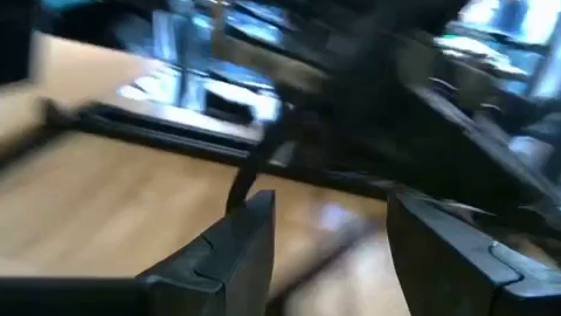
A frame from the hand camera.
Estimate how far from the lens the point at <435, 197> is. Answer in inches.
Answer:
5.4 in
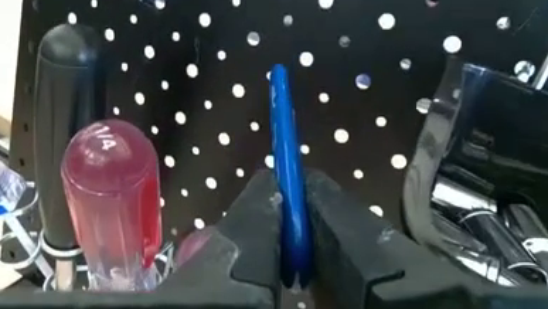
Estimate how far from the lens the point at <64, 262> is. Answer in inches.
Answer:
8.9 in
